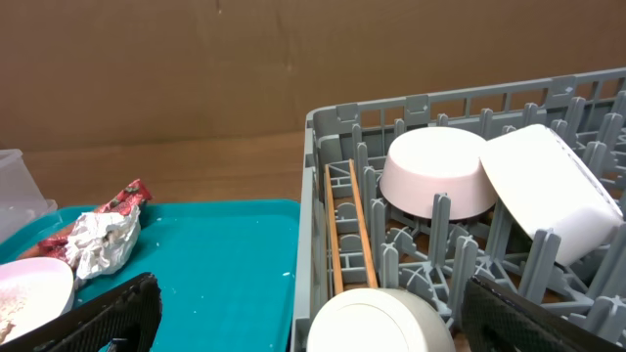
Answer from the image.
Measuring sideways from the white bowl seen at 555,197, which edge of the frame, left or right, could a ruler reach in the shortest distance?
right
If the grey dish rack seen at 474,252 swapped spots with whatever lies at the centre of the frame, would the centre item head right or left?
right
If the teal tray seen at 216,248 were shoved to the left across the picture, would it head toward the middle or the edge?
the edge
